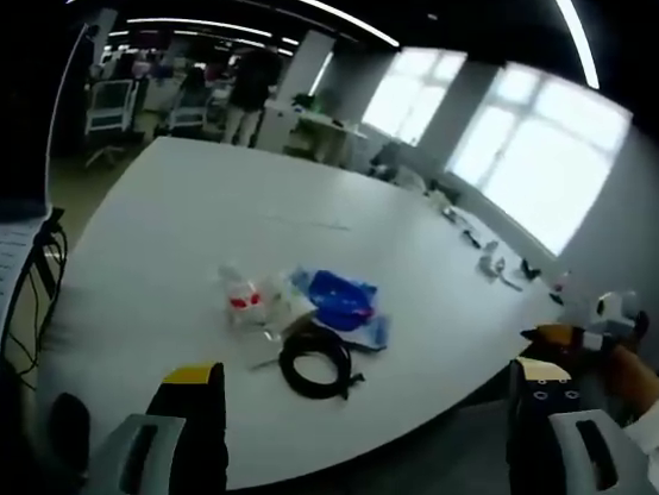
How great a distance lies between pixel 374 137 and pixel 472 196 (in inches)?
84.89

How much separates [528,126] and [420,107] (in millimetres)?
1752

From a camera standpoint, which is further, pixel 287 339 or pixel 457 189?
pixel 457 189

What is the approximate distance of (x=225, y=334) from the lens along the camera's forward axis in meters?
0.344

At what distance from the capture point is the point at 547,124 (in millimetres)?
1647

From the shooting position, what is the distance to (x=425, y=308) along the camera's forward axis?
0.582m

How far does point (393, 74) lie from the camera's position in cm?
372.2

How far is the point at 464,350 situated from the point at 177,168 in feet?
3.243

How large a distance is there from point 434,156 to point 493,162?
0.864 m

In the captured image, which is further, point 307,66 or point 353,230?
point 307,66

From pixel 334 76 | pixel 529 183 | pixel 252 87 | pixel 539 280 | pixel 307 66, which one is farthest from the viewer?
pixel 334 76

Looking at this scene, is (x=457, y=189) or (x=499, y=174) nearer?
(x=499, y=174)

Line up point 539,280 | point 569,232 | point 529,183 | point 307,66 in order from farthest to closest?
1. point 307,66
2. point 529,183
3. point 569,232
4. point 539,280

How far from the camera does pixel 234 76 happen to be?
2.134 m

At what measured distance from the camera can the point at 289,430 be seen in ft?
0.851

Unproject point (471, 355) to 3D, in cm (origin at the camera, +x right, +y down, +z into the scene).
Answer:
(33.3, 25.6, 49.2)

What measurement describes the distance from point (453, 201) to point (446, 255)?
2111 millimetres

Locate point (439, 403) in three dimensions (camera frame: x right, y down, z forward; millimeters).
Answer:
(189, 280, 356)

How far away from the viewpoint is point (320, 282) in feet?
1.528

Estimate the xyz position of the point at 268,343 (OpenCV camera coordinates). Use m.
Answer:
(-0.093, 0.139, 0.346)

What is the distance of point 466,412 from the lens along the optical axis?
1.084 ft

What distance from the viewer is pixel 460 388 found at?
15.64 inches

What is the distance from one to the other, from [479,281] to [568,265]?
1.708 m
